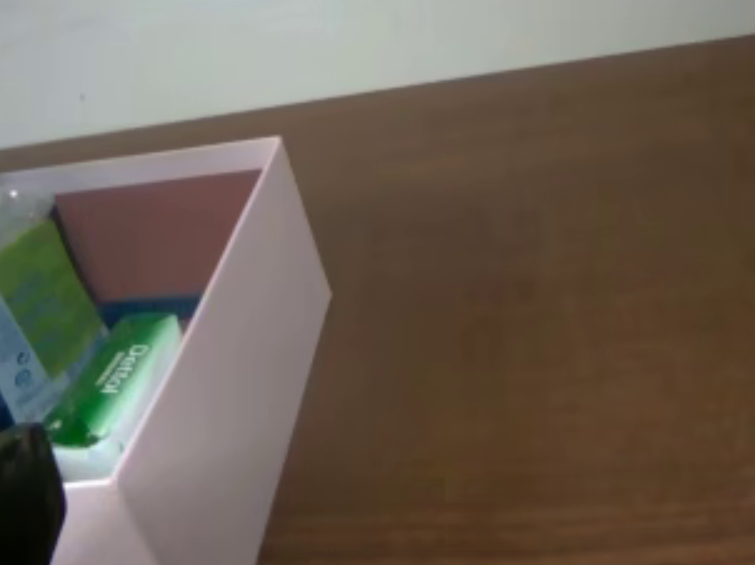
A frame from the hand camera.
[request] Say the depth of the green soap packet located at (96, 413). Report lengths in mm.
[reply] 233 millimetres
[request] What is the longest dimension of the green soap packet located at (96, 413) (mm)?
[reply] 53 millimetres
